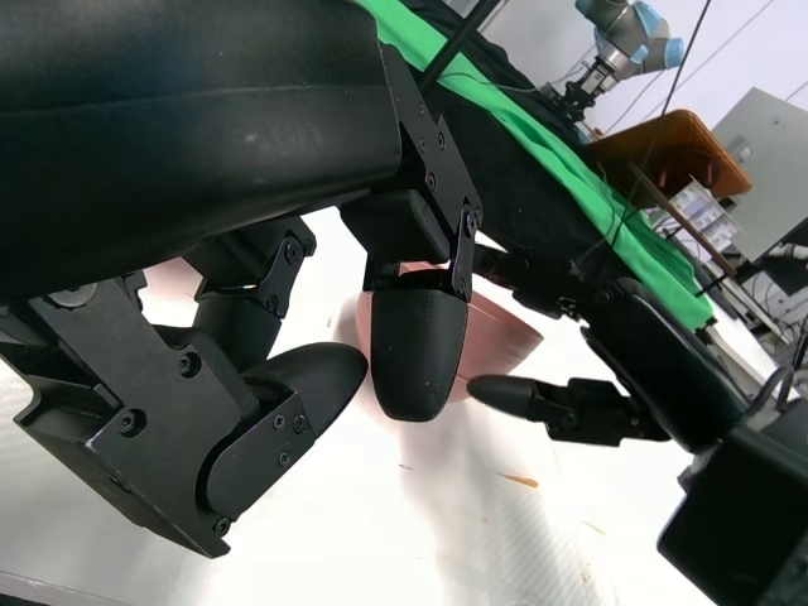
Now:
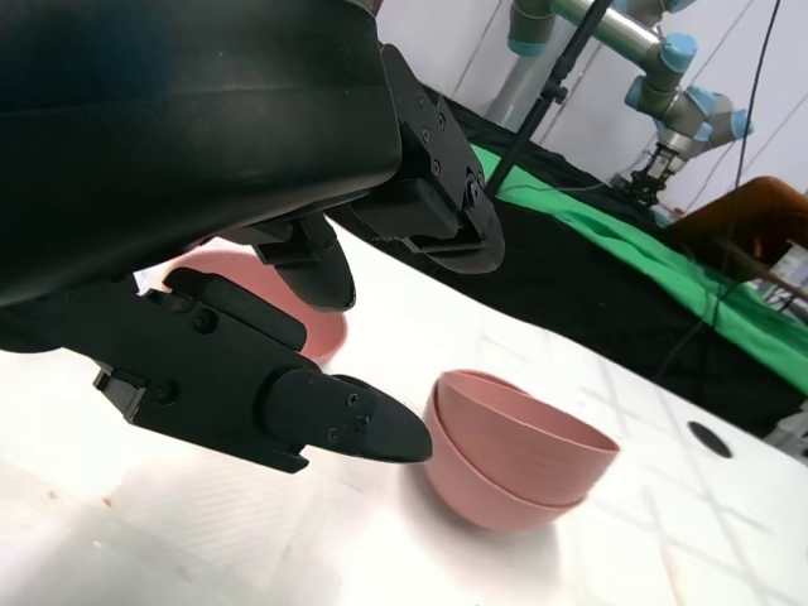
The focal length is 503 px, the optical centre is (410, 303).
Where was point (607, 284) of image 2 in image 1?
[528, 191]
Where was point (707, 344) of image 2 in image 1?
[602, 262]
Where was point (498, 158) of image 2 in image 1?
[444, 39]
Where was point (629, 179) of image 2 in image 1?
[561, 90]
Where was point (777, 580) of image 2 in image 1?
[628, 456]
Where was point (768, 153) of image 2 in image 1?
[685, 89]
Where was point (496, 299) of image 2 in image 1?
hidden
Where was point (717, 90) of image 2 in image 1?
[658, 13]
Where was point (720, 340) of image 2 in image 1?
[615, 258]
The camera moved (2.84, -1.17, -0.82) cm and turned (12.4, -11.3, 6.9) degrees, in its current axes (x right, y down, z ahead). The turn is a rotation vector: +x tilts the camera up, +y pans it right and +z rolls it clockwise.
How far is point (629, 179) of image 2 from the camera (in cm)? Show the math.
In image 1: (561, 90)
Lens distortion: small
With the camera's turn undone = (561, 90) rotated by (-12.4, 11.3, -6.9) degrees = (641, 176)
Parallax in x = 641 − 629 = 12 px
Pixels from centre = 641 − 410 = 231 px
Depth = (focal length × move right − pixels from centre × move ahead) / parallax = (503 × 2.84 − 231 × (-0.82)) / 12 = (1428.52 − (-189.42)) / 12 = 1617.94 / 12 = 134.8 cm
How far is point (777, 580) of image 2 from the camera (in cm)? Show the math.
In image 1: (628, 456)
Lens distortion: small
With the camera's turn undone = (628, 456) rotated by (-12.4, 11.3, -6.9) degrees = (818, 573)
Parallax in x = 818 − 777 = 41 px
Pixels from centre = 818 − 410 = 408 px
Depth = (focal length × move right − pixels from centre × move ahead) / parallax = (503 × 2.84 − 408 × (-0.82)) / 41 = (1428.52 − (-334.56)) / 41 = 1763.08 / 41 = 43.0 cm
